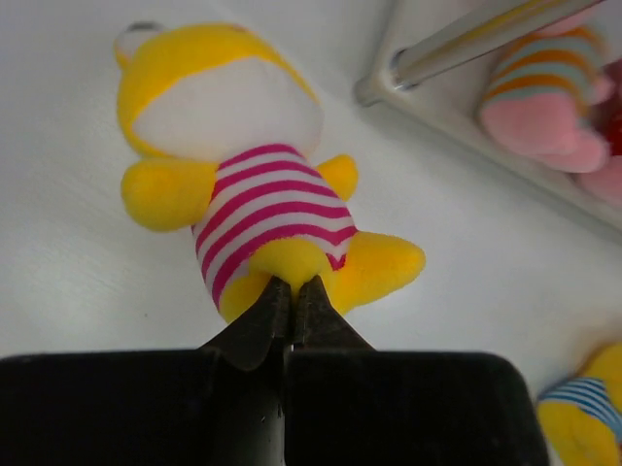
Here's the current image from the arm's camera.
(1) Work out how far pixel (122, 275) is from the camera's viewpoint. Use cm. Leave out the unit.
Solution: 27.7
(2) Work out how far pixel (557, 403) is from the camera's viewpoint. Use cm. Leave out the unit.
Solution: 42.6
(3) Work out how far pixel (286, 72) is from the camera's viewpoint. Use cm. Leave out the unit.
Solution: 18.6
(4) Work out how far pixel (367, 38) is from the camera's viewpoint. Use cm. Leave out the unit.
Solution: 31.5
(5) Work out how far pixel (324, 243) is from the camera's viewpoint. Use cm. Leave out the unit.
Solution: 15.2
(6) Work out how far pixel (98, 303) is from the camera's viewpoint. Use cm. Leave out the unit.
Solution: 27.4
